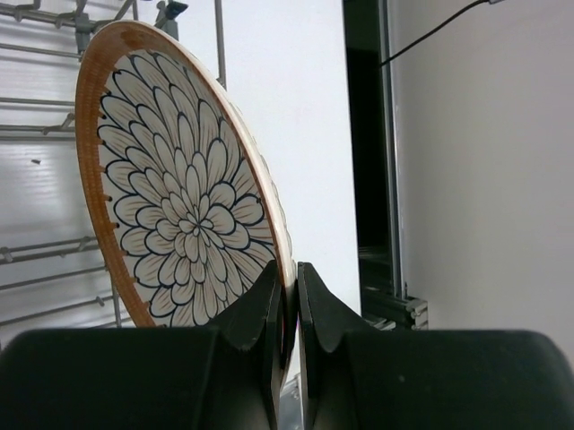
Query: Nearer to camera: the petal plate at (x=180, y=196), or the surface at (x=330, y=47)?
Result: The petal plate at (x=180, y=196).
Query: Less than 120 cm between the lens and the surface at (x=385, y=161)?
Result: Yep.
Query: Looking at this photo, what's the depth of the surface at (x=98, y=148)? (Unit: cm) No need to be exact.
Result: ~23 cm.
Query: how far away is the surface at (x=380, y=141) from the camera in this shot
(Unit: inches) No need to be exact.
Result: ~29 in.
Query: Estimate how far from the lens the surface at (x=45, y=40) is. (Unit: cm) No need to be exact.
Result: ~30 cm.
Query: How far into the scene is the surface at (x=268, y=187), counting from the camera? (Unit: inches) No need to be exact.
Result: ~5 in.
